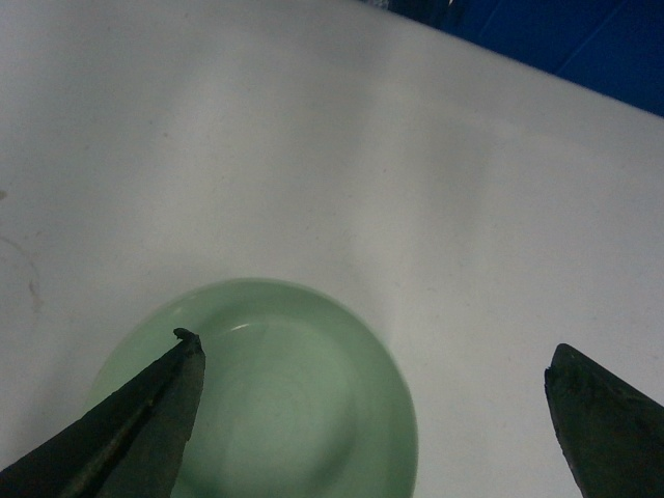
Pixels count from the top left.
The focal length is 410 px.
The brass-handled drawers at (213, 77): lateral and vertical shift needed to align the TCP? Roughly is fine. I can't tell, because I don't see any brass-handled drawers.
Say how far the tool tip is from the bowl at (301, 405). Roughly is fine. The distance from the fingertips to the bowl at (301, 405) is 4 inches.
